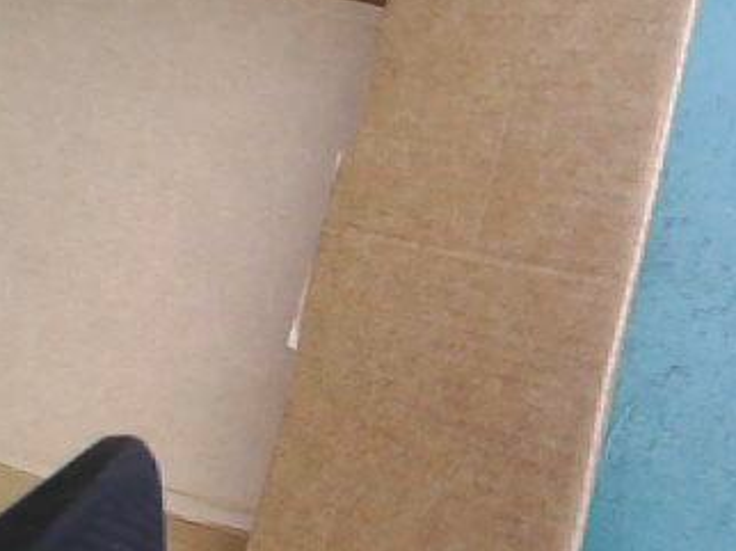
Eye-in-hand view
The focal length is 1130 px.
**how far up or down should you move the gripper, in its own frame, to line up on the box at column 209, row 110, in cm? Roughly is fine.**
Down 3 cm.

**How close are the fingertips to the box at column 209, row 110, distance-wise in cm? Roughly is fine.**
29 cm.

